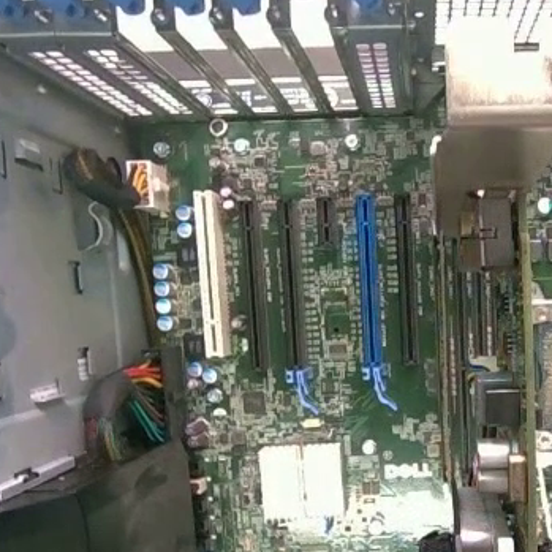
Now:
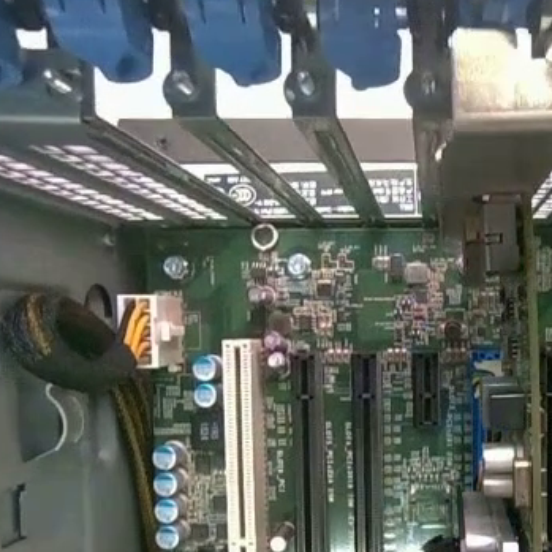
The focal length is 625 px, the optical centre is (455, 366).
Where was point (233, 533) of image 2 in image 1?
[206, 316]
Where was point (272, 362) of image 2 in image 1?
[226, 206]
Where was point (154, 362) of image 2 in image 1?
[151, 204]
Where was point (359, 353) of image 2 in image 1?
[282, 199]
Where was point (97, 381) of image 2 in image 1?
[120, 201]
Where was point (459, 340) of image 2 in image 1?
[347, 192]
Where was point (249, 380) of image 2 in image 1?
[212, 217]
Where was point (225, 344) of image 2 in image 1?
[195, 193]
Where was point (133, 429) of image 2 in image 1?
[139, 251]
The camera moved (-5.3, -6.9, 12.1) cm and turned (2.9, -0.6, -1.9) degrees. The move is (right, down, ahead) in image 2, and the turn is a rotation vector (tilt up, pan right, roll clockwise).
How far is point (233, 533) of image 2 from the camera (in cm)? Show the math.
Match in image 1: (206, 316)
Lens distortion: small
Corrected for the turn = (206, 316) rotated by (-2.9, 0.6, 1.9) degrees = (216, 340)
Shift in y = 340 - 533 = -193 px
Pixels from centre = 340 - 366 = -26 px
Depth = (focal length × move down - pixels from centre × move ahead) / shift = (625 × (-6.9) - (-26) × 12.1) / (-193) = (-4312.5 - (-314.6)) / (-193) = -3997.9 / (-193) = 20.7 cm
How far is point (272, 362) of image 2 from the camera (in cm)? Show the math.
Match in image 1: (226, 206)
Lens distortion: small
Corrected for the turn = (226, 206) rotated by (-2.9, 0.6, 1.9) degrees = (241, 233)
Shift in y = 233 - 362 = -129 px
Pixels from centre = 233 - 366 = -133 px
Depth = (focal length × move down - pixels from centre × move ahead) / shift = (625 × (-6.9) - (-133) × 12.1) / (-129) = (-4312.5 - (-1609.3)) / (-129) = -2703.2 / (-129) = 21.0 cm
